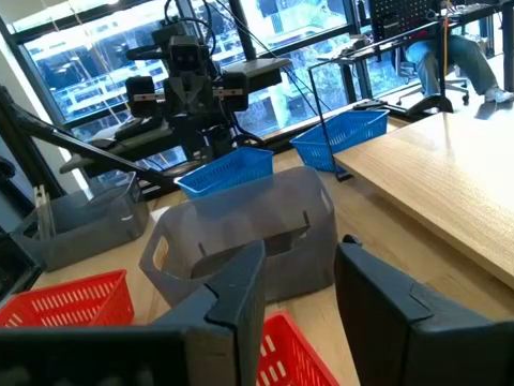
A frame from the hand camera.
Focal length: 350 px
Is the left half of the image free of the red basket at <88, 301>?
no
Which vertical rule-of-thirds line is the red basket at <88, 301> nearer to: left or right?
left
